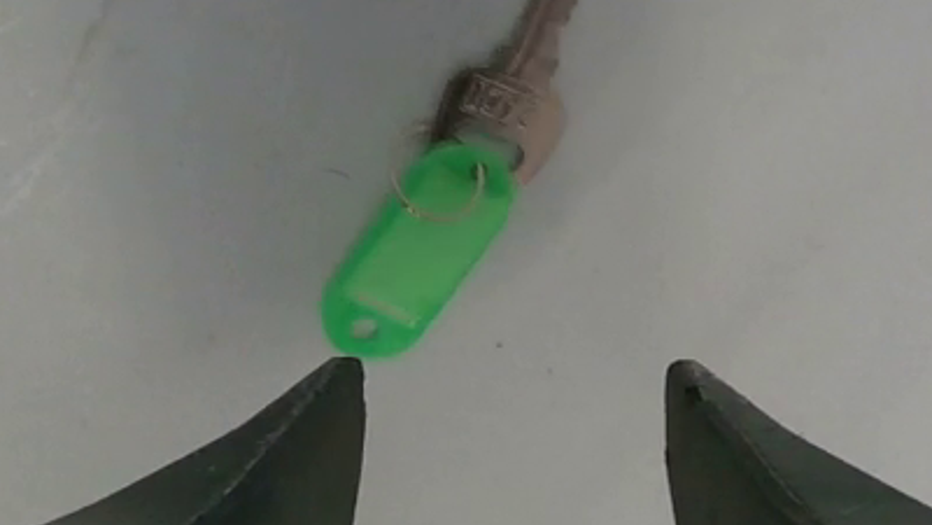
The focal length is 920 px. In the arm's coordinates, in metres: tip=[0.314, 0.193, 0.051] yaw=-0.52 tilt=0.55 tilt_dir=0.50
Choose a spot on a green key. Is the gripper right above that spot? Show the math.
Green key: at (432, 229)
Going straight down, the gripper lands at: (459, 288)
Offset right in the picture ≈ -0.004 m
Offset up in the picture ≈ 0.013 m
Picture right, in the arm's axes = (cos(yaw), sin(yaw)) = (cos(-0.52), sin(-0.52)) = (0.868, -0.497)
Picture up, in the arm's axes = (-sin(yaw), cos(yaw)) = (0.497, 0.868)
Move = offset right × picture right + offset up × picture up = -0.004 × (0.868, -0.497) + 0.013 × (0.497, 0.868) = (0.003, 0.013) m
New position = tip + move = (0.314, 0.193) + (0.003, 0.013) = (0.317, 0.206) m
Distance to move = √(0.003² + 0.013²) = 0.013 m
Lined up (within 0.02 m)? 0.013 < 0.02, so yes
